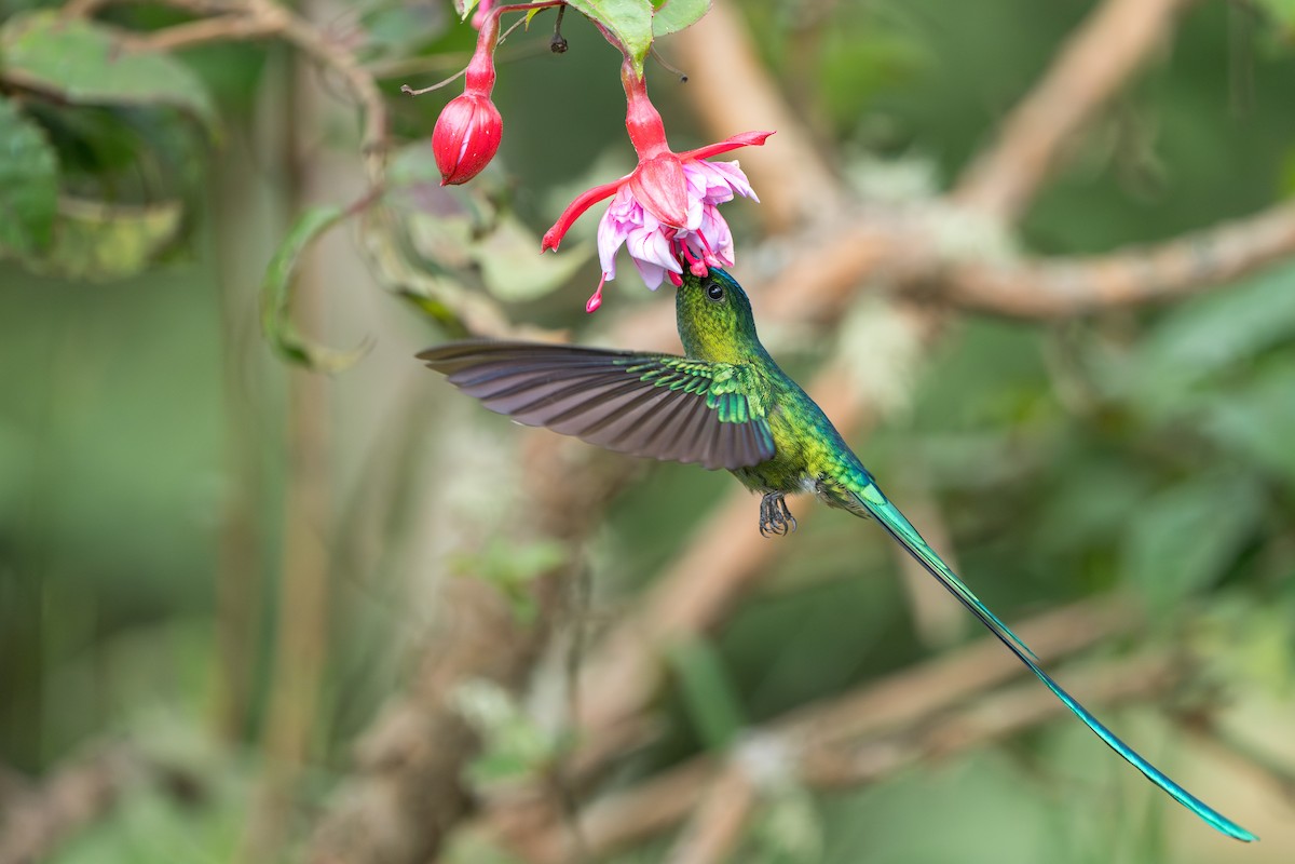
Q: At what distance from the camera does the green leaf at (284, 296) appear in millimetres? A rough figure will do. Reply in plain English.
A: Seen from the camera, the green leaf at (284, 296) lies at a depth of 468 millimetres.
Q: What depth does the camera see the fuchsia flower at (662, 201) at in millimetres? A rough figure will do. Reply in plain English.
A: The fuchsia flower at (662, 201) has a depth from the camera of 408 millimetres.
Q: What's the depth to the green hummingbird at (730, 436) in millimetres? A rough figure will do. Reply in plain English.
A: The green hummingbird at (730, 436) lies at roughly 449 millimetres from the camera.
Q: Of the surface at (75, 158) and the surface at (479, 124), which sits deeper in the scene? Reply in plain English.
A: Given the surface at (75, 158) and the surface at (479, 124), the farther one from the lens is the surface at (75, 158).
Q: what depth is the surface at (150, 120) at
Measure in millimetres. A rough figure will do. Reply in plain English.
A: The surface at (150, 120) sits 548 millimetres from the camera.
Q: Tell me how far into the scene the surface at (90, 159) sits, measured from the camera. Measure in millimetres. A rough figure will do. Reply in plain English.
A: The surface at (90, 159) is at a depth of 547 millimetres.
